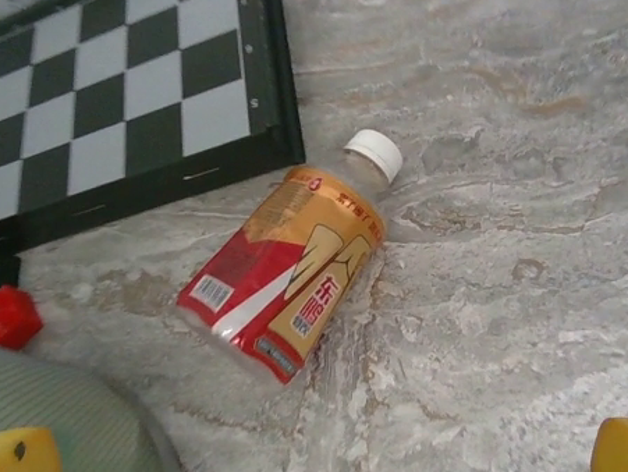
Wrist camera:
Which would the camera see as farther away: the orange-labelled bottle near (291, 265) or point (162, 223)? Return JSON. -> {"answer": "point (162, 223)"}
How far is the orange-labelled bottle near (291, 265) away from point (220, 231) in inches? Return JSON. -> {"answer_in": 4.1}
What is the distance between the camera and point (610, 323) in inches? Return JSON. -> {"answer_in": 9.4}
point (571, 344) or point (220, 231) nearer to camera
Return JSON. -> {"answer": "point (571, 344)"}
